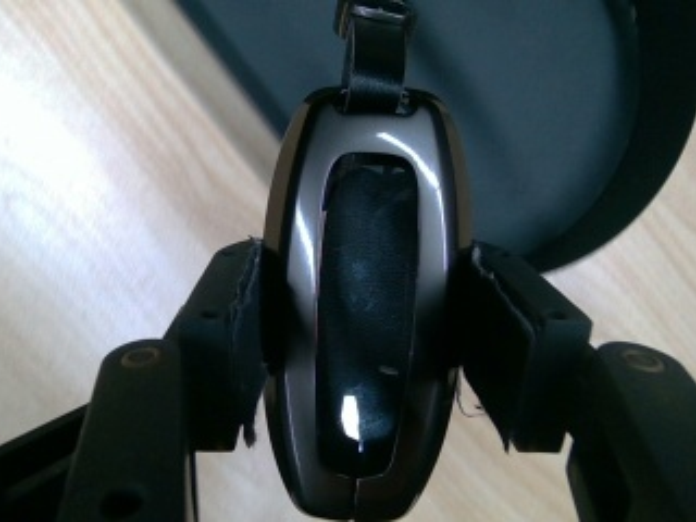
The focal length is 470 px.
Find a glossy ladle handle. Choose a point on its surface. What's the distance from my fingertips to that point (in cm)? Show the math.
Where the fingertips would meet: pixel (358, 288), depth ≈ 11.2 cm
Glossy ladle handle: pixel (362, 316), depth ≈ 8.4 cm
Forward = object depth - fingertip depth = 8.4 - 11.2 = -2.8 cm
Right of the fingertips ≈ -0.2 cm
Down from the fingertips ≈ 0.3 cm
Straight-line distance = √(forward² + right² + down²) = √((-2.8)² + (-0.2)² + 0.3²) = 2.8 cm
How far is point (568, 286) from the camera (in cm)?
21.3
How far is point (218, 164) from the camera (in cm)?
18.7
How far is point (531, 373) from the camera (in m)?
0.070
